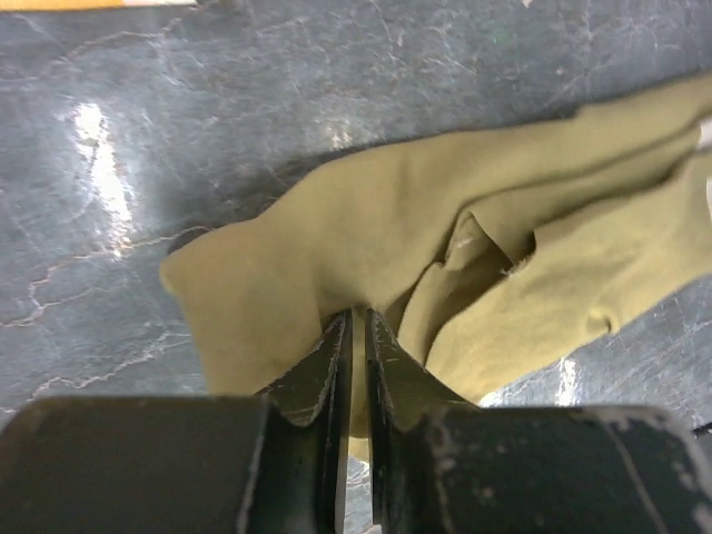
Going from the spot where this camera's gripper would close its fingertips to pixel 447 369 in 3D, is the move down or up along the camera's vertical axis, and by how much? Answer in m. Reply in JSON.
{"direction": "down", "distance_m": 0.019}

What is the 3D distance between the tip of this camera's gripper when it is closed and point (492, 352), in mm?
55

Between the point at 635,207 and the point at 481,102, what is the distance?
69mm

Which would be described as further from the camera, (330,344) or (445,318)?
(445,318)

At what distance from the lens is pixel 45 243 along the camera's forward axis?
0.376 feet

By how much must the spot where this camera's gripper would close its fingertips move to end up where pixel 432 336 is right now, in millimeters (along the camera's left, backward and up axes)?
(-27, -6, -5)

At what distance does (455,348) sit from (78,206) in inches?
4.96

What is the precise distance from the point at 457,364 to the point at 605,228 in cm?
7.1

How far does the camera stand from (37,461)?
3.1 centimetres

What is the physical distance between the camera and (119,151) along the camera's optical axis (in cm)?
11.3

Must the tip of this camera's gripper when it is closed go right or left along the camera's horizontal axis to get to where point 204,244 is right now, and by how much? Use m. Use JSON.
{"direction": "left", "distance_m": 0.043}

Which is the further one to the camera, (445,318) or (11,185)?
(445,318)

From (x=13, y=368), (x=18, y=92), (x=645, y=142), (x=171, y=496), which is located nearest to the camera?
(x=171, y=496)

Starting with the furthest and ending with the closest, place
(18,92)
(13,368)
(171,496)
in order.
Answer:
(13,368)
(18,92)
(171,496)

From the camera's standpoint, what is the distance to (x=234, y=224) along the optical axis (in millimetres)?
127

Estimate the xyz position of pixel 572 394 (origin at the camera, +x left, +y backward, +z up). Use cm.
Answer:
(-10.1, -20.7, -6.0)

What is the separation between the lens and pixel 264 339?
140 mm

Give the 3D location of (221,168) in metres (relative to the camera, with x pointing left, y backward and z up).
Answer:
(0.040, -0.123, 0.028)

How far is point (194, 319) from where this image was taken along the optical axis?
13.1 cm

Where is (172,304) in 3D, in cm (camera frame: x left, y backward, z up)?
(5.7, -13.1, -1.1)

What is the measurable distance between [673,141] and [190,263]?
0.574ft

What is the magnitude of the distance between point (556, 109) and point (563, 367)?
114 mm

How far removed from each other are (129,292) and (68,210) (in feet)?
0.089

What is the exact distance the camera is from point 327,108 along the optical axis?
0.127m

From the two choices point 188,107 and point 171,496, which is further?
point 188,107

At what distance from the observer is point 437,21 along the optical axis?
0.128 metres

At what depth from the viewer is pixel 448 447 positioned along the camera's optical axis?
0.119 ft
